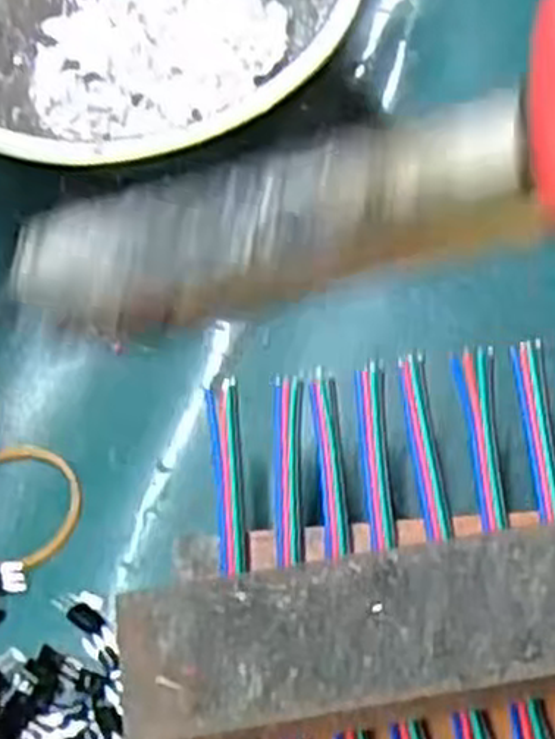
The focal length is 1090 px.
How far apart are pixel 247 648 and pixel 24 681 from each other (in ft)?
0.209

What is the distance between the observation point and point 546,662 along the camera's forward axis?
0.653 feet

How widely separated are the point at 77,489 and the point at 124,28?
0.503 ft

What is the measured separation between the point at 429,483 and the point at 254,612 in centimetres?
5.2

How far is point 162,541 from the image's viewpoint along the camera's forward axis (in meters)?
0.261

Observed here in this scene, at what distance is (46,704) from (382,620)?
3.25 inches

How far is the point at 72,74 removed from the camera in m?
0.345

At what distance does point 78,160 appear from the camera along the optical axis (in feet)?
0.912

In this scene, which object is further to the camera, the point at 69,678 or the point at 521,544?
the point at 69,678

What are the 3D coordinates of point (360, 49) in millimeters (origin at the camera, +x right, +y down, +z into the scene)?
(26, -94, 338)

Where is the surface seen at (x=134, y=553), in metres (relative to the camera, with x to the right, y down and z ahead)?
(-0.034, 0.044, 0.261)

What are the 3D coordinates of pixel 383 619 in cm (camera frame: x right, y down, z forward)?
(2.1, 4.9, 20.8)

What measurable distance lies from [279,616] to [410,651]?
0.027m

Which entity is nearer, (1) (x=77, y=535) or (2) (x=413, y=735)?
(2) (x=413, y=735)

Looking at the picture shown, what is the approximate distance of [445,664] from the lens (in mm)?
202

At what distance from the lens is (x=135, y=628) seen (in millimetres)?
214

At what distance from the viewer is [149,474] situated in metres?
0.270

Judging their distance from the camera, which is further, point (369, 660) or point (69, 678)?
point (69, 678)

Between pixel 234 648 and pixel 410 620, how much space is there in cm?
3.5

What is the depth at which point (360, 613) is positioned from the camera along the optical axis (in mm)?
209

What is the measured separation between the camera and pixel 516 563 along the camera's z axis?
0.210m
